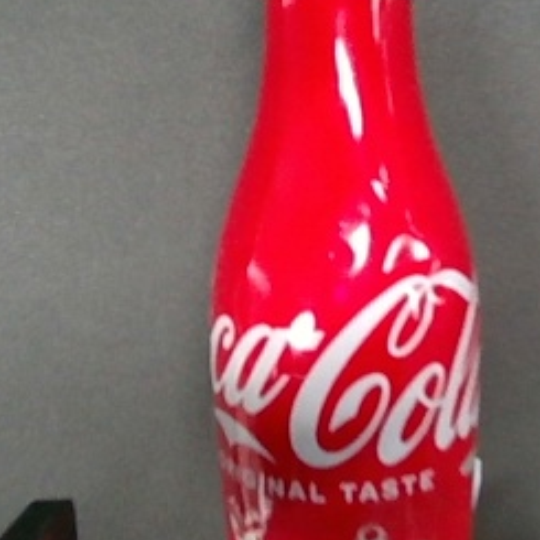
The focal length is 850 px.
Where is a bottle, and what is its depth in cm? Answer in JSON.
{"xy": [344, 333], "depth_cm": 13.8}
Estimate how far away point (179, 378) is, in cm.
19.2
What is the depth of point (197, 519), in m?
0.196
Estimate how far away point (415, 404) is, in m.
0.143
